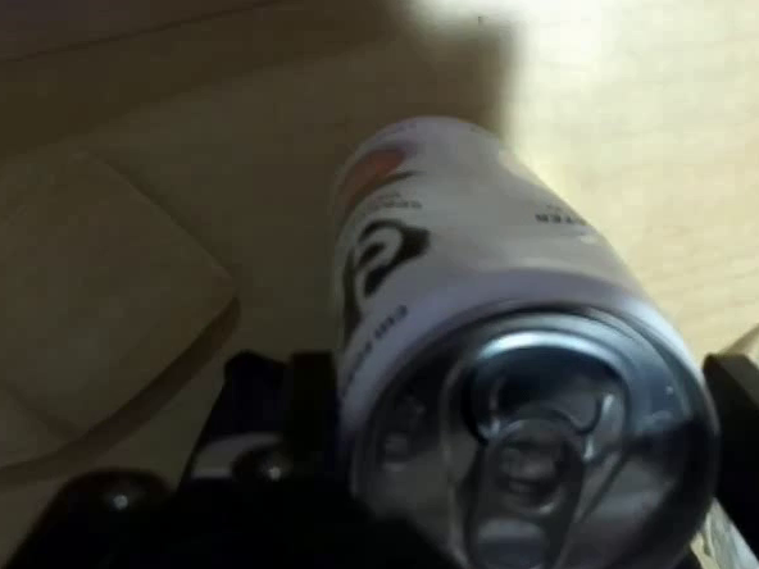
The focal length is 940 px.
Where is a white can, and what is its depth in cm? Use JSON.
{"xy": [462, 232], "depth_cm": 15.9}
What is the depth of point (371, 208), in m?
0.193
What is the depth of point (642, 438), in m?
0.143
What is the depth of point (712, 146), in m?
0.269
